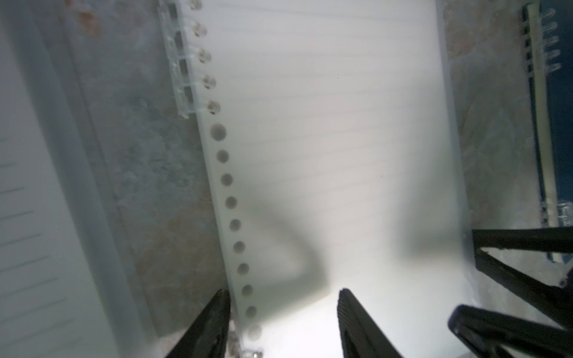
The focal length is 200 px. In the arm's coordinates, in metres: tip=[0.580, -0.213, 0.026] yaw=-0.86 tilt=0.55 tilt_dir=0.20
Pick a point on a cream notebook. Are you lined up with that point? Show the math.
Cream notebook: at (317, 85)
Where the gripper would land: (277, 284)
Offset right in the image: about 0.020 m
Offset up in the image: about 0.098 m
Image right, in the arm's axes = (cos(yaw), sin(yaw)) = (cos(-0.86), sin(-0.86)) = (0.652, -0.758)
Image up, in the arm's axes = (-sin(yaw), cos(yaw)) = (0.758, 0.652)
Move = offset right * image right + offset up * image up = 0.020 * (0.652, -0.758) + 0.098 * (0.758, 0.652) = (0.087, 0.049) m
New position = tip + move = (0.580, -0.213) + (0.087, 0.049) = (0.667, -0.164) m
Length of the move = sqrt(0.087^2 + 0.049^2) = 0.100 m
Lined up (within 0.02 m)? 0.100 >= 0.02, so no
